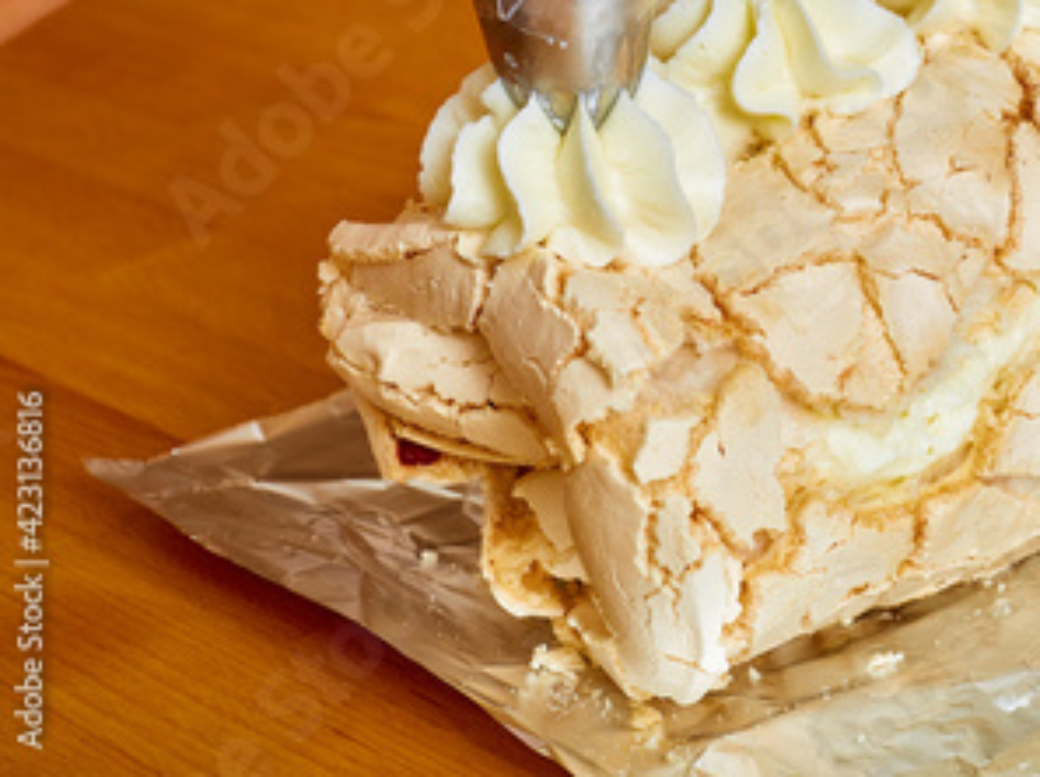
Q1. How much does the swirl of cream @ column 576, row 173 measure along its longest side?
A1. 54 mm

